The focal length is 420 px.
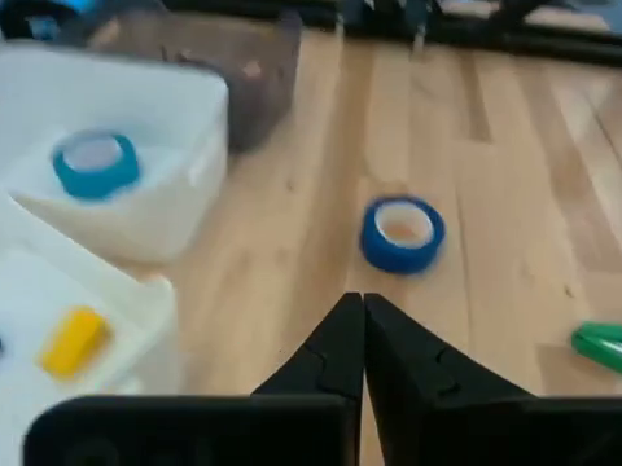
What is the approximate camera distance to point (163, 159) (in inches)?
14.77

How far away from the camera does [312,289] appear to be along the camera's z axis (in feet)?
0.981

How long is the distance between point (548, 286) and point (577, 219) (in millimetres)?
90

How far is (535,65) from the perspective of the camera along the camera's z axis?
21.38 inches

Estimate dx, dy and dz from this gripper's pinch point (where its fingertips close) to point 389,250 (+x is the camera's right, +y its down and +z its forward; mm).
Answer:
(42, -8, 189)

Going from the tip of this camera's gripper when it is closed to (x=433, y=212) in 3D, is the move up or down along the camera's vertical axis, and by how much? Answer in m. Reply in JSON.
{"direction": "up", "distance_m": 0.036}

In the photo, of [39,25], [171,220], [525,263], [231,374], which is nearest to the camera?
[231,374]

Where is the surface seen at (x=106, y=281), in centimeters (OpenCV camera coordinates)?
(-12.3, 2.9, 25.6)

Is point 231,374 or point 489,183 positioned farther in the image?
point 489,183

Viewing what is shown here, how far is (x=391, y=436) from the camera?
0.077 metres

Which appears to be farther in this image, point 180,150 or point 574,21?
point 574,21

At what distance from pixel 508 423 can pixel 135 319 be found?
25.9 centimetres

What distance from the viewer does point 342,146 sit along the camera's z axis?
410 mm

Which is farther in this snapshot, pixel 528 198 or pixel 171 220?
pixel 528 198

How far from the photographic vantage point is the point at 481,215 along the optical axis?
356 millimetres

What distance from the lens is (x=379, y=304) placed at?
0.316 feet

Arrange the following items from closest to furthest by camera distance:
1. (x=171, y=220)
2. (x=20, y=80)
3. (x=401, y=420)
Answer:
(x=401, y=420), (x=171, y=220), (x=20, y=80)

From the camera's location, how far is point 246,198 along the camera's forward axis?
35.6 centimetres

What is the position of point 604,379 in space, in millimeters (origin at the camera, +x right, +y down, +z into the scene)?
(190, 95, 261)

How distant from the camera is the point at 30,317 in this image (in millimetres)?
271

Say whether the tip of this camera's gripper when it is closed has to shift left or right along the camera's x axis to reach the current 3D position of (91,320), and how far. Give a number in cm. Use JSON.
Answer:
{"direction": "left", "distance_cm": 14.2}

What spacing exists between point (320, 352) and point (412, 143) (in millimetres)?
378

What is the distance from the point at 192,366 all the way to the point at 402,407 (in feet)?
0.700

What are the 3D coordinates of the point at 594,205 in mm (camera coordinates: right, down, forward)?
(258, -25, 370)

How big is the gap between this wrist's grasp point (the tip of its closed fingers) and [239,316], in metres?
0.187

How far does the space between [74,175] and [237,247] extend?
0.137 metres

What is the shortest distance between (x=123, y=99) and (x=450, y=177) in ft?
0.966
